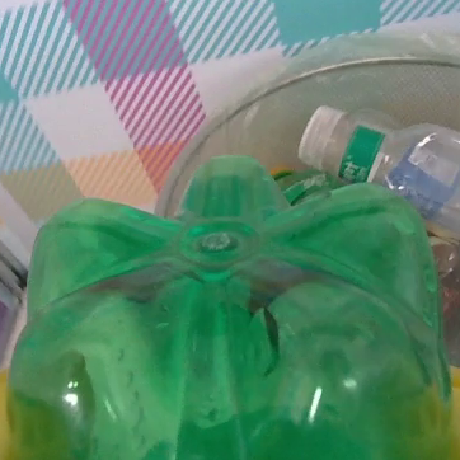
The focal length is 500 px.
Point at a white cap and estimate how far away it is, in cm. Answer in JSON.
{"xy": [320, 126], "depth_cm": 31.6}
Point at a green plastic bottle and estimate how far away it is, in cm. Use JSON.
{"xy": [238, 348], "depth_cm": 6.3}
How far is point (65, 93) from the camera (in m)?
0.49
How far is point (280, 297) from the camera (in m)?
0.07
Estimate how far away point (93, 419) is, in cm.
6.1
